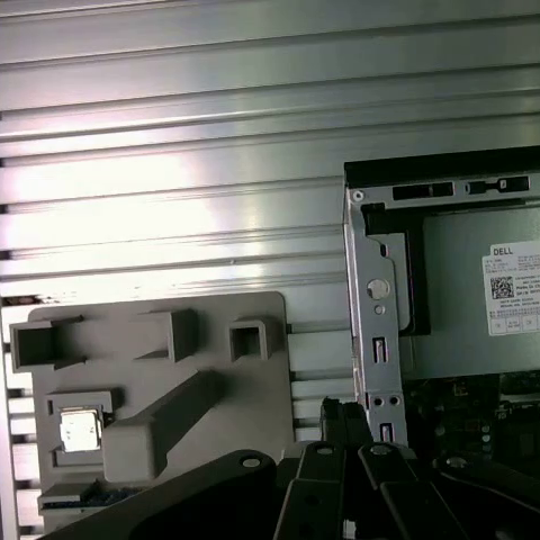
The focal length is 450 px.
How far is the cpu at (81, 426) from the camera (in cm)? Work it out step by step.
Actual size ≈ 3.5 cm
Edges: (81, 408), (81, 451)
Size in the image = 451 - 408 = 43 px
Depth = focal length * actual size / size in the image = 450 * 3.5 / 43 = 36.6 cm
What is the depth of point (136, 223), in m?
0.375
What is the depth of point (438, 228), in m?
0.208
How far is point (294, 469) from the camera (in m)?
0.110
